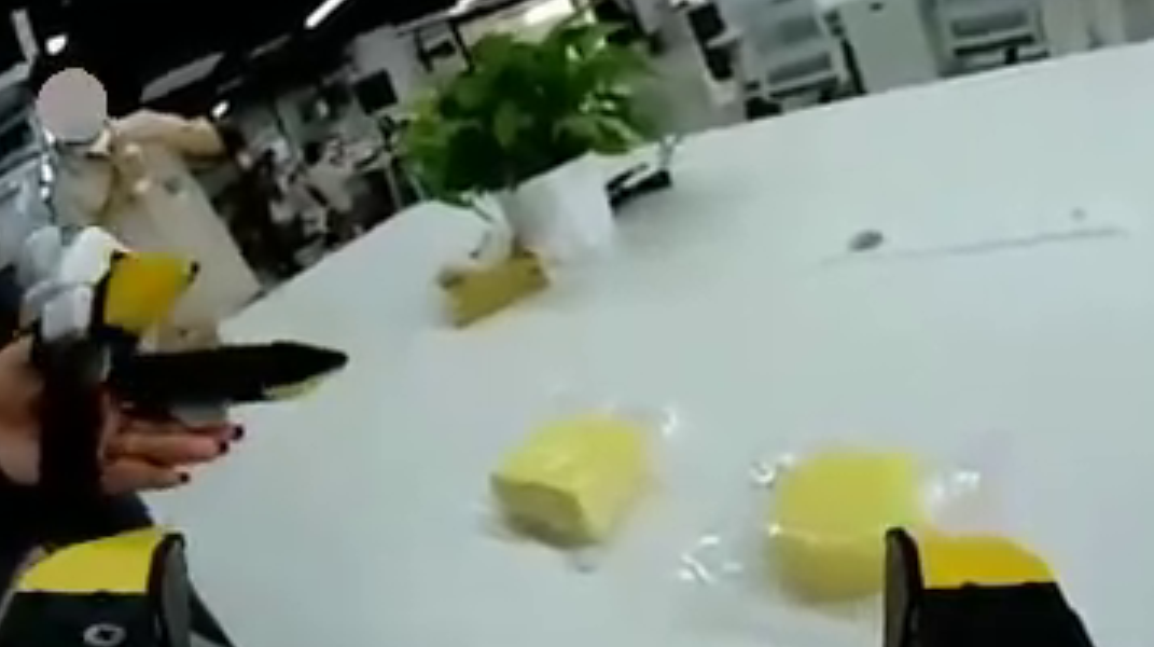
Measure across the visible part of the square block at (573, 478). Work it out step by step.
True size ~ 10.2 cm
Edges: (496, 466), (650, 490)
Size in pixels = sqrt((650 - 496)**2 + (490 - 466)**2) = 156 px
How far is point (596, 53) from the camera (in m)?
0.906
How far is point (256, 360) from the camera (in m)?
0.320
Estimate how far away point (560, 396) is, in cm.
59.4
